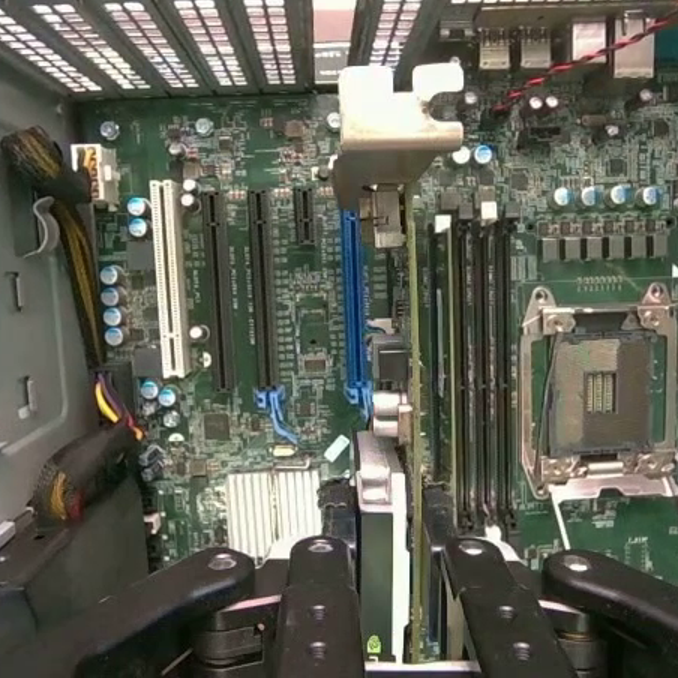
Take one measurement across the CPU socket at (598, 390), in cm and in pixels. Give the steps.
Actual span: about 8.3 cm
Edge pixels: (598, 305), (598, 480)
Span in the image = 480 - 305 = 175 px
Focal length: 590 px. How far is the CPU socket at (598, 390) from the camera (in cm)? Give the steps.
Depth = focal length * actual span / span in the image = 590 * 8.3 / 175 = 28.0 cm
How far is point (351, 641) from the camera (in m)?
0.076
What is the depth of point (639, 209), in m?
0.273
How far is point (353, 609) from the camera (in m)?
0.084
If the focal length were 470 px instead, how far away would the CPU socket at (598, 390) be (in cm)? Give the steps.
Depth = focal length * actual span / span in the image = 470 * 8.3 / 175 = 22.3 cm
